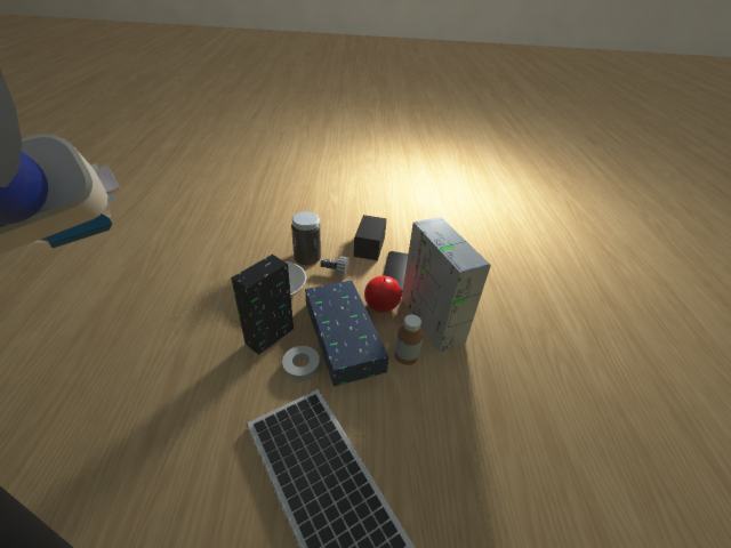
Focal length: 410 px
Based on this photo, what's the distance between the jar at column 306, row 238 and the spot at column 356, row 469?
approximately 20.2 inches
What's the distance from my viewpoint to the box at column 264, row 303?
approximately 28.2 inches
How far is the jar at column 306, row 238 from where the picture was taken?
approximately 36.6 inches
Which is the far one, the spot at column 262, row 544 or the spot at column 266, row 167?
the spot at column 266, row 167
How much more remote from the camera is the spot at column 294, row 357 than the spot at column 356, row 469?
approximately 6.0 inches
